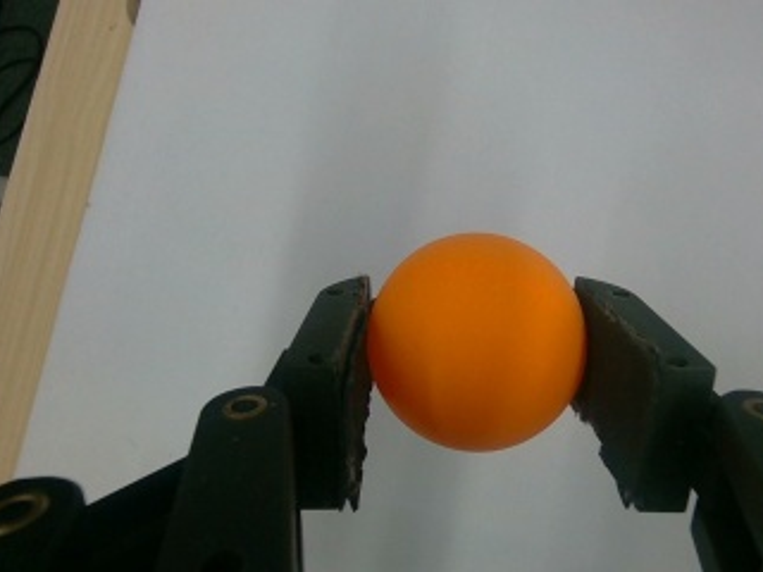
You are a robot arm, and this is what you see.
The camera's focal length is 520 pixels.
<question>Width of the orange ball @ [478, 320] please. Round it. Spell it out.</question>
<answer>Four centimetres.</answer>
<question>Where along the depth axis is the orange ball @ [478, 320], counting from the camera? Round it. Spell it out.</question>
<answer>Eight centimetres.</answer>
